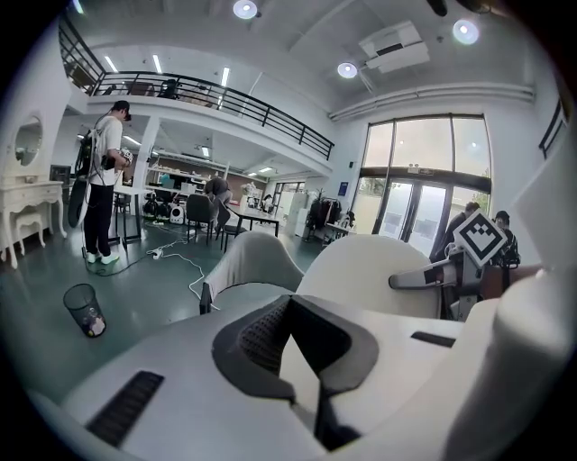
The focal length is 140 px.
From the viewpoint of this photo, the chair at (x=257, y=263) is 67 cm away.
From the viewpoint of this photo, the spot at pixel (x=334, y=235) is 350 cm away.
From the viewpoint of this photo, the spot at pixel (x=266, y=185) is 626 cm away.
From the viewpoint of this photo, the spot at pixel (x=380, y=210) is 321 cm away.
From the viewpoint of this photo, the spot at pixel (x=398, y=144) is 284 cm away.
